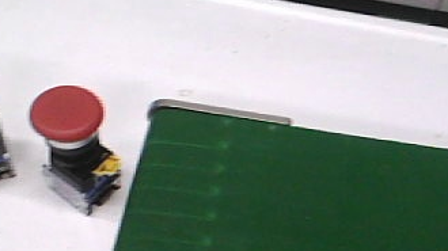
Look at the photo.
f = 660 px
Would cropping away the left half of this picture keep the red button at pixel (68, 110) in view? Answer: no
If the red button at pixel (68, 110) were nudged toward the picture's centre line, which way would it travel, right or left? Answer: right
